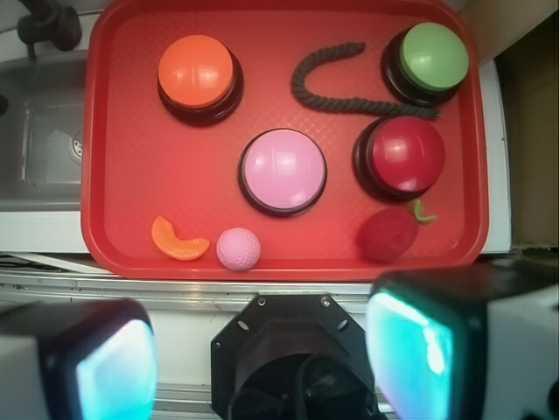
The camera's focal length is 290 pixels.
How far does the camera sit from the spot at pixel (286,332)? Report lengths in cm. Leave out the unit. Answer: 24
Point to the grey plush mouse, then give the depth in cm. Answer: grey plush mouse not visible
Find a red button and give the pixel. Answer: (407,155)
